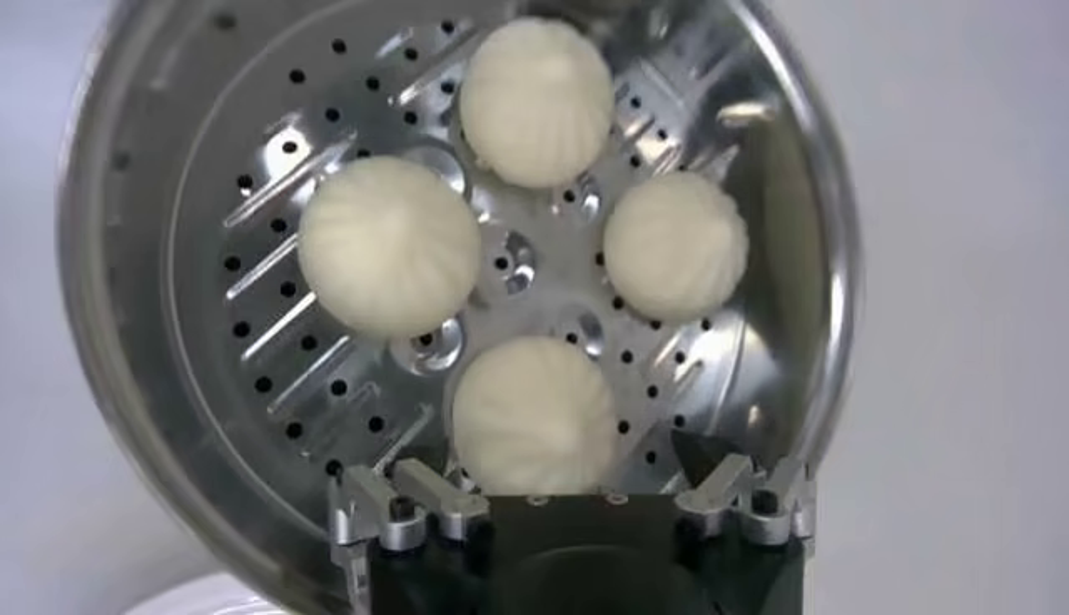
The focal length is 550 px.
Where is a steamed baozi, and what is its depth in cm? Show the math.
Location: (535, 99)
Endpoints: (460, 103), (613, 103)
Size in pixels = 613 − 460 = 153 px
Physical size ≈ 6.8 cm
Distance = focal length × physical size / size in pixels = 550 × 6.8 / 153 = 24.4 cm
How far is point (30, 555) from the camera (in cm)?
31.6
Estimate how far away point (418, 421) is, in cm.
24.9
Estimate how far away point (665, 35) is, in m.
0.273
